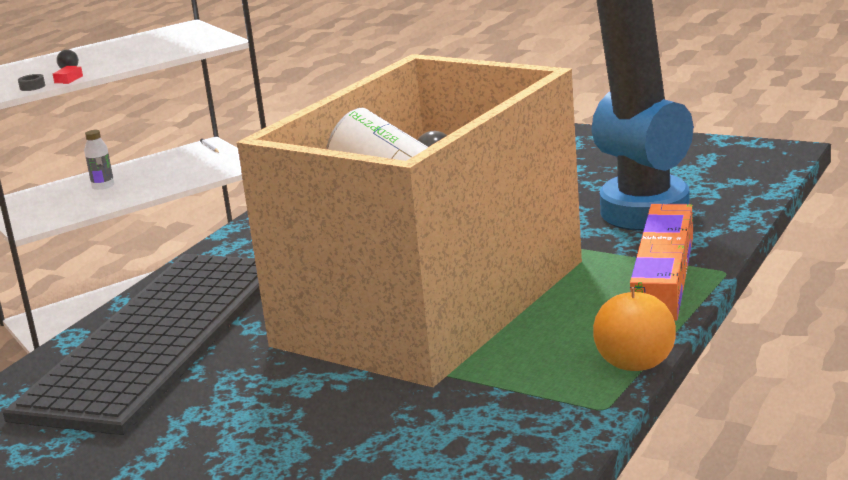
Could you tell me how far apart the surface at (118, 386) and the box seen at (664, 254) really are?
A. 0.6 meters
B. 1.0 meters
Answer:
A. 0.6 meters
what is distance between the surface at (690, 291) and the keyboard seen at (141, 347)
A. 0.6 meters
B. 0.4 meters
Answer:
A. 0.6 meters
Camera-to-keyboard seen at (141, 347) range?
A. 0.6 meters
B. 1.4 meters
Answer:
B. 1.4 meters
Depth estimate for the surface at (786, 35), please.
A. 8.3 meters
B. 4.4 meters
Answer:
B. 4.4 meters
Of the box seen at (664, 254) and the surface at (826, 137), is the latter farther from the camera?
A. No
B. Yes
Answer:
B. Yes
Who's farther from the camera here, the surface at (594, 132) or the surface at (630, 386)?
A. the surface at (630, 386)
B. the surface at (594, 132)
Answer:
B. the surface at (594, 132)
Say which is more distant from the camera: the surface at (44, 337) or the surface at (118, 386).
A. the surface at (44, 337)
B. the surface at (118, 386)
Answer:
A. the surface at (44, 337)
